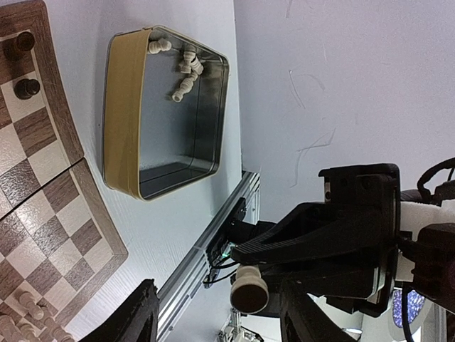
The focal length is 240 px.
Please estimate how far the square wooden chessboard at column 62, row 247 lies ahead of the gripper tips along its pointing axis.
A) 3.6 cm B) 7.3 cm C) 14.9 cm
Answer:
B
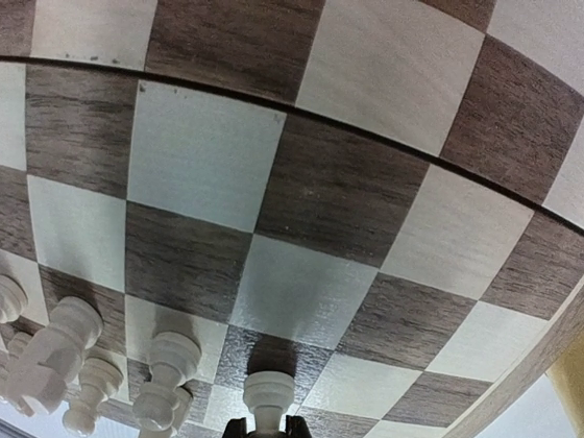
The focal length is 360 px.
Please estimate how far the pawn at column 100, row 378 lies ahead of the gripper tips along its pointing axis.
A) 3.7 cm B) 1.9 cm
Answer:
B
